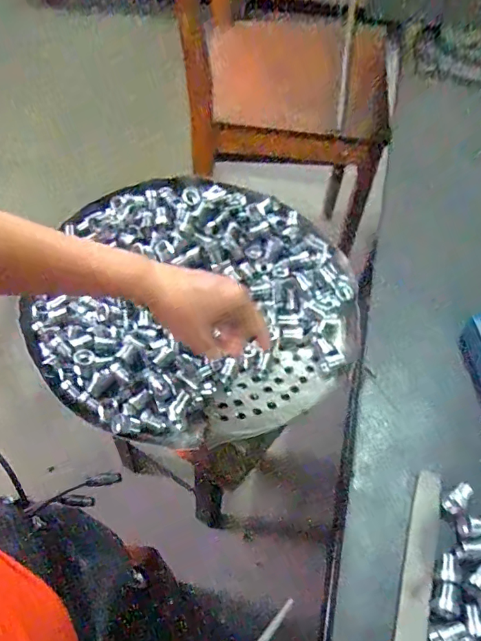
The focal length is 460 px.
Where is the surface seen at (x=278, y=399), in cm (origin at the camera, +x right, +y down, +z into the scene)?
(4.1, 9.2, 50.9)

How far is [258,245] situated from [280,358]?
154 mm

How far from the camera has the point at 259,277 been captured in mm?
602

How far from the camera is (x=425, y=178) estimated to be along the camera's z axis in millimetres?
965

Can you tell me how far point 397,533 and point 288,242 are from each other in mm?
373

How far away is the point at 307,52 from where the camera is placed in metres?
0.855

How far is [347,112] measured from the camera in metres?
0.927

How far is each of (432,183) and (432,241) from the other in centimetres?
10.6

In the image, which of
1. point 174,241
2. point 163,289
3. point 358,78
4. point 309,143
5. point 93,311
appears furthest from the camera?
point 309,143

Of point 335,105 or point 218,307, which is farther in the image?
point 335,105

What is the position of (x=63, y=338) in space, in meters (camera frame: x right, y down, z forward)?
(-0.192, 0.025, 0.492)

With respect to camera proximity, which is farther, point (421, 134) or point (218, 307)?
point (421, 134)

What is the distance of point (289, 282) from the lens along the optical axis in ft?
1.973

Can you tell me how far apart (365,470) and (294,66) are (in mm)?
691

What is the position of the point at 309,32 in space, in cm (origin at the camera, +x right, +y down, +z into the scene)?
(9.4, -39.6, 83.4)

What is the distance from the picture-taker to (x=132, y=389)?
0.469 meters

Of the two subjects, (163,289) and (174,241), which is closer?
(163,289)

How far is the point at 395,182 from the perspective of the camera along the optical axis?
98.2 cm

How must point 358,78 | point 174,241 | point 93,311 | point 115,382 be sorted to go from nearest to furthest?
point 115,382 < point 93,311 < point 174,241 < point 358,78

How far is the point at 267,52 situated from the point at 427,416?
2.178ft

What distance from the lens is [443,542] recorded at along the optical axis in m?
0.368

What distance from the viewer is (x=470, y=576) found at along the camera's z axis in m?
0.338

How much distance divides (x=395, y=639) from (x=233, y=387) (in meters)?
0.294
